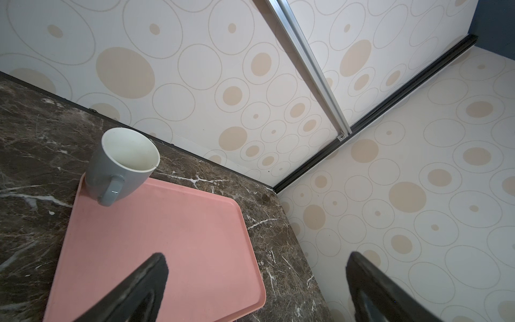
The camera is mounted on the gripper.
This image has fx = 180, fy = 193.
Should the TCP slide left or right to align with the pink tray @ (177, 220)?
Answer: left
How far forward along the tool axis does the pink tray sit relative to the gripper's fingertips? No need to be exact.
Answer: 23 cm
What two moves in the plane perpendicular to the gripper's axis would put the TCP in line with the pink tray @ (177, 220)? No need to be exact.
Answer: left by 16 cm; down by 19 cm
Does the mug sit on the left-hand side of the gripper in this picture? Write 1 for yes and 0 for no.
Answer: 1
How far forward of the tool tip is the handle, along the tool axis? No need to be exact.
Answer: 13 cm
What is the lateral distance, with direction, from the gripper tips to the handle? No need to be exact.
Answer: left by 19 cm
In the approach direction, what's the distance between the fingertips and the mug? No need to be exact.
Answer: 15 cm
